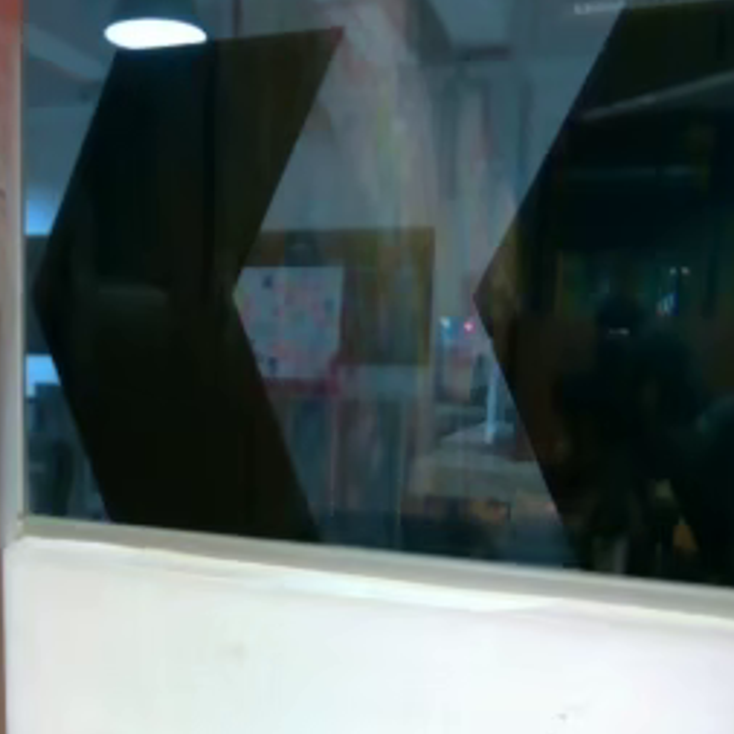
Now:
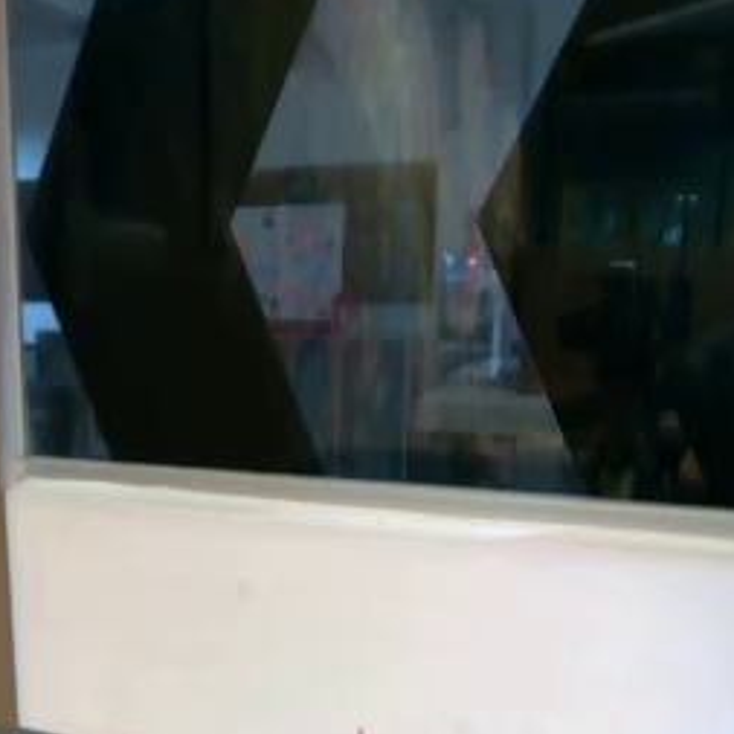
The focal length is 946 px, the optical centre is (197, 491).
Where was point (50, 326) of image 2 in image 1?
[51, 380]
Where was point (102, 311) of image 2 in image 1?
[104, 373]
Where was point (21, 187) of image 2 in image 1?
[29, 250]
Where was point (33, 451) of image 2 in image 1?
[31, 510]
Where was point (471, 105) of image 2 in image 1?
[469, 188]
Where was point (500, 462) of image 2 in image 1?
[494, 528]
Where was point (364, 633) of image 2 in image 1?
[357, 701]
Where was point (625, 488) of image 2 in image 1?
[618, 558]
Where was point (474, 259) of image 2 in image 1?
[470, 324]
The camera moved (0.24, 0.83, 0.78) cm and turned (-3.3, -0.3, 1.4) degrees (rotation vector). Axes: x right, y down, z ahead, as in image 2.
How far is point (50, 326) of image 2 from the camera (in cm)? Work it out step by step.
Same point in image 1: (51, 380)
Lens distortion: small
With the camera's turn undone = (51, 380) rotated by (3.3, 0.3, -1.4) degrees = (52, 328)
Parallax in x = 52 - 50 = 2 px, too small to triangulate
Estimated depth ≈ 88.8 cm
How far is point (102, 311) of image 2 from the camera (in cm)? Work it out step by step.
Same point in image 1: (104, 373)
Lens distortion: small
With the camera's turn undone = (104, 373) rotated by (3.3, 0.3, -1.4) degrees = (105, 320)
Parallax in y = 320 - 311 = 9 px, too small to triangulate
Estimated depth ≈ 86.5 cm
